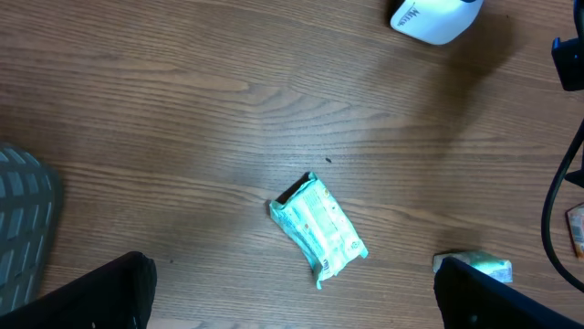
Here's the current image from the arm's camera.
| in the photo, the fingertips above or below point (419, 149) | Below. |
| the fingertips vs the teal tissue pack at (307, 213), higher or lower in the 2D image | Lower. |
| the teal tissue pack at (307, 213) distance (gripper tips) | 24.2 cm. |
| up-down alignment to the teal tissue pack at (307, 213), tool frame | Down 12.4 cm. |
